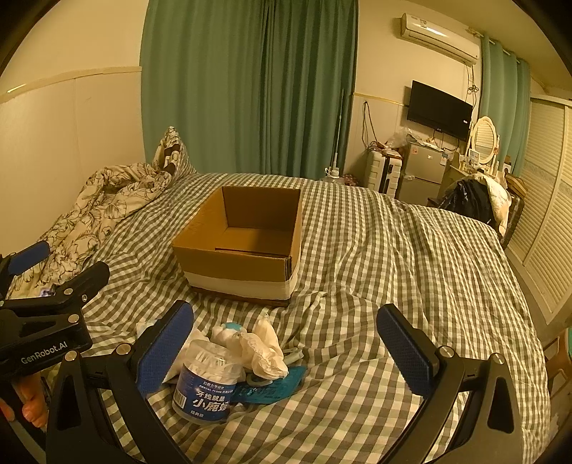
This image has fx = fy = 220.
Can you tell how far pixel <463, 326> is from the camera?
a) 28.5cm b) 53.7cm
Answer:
a)
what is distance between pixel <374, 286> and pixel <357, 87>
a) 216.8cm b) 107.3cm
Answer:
a)
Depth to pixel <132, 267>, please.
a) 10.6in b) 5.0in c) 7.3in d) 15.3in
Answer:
d)
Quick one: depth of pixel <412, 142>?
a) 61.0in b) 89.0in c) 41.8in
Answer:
a)
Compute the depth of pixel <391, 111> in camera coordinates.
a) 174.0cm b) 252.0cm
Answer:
a)
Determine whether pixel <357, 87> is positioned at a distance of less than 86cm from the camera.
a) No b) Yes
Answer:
a)
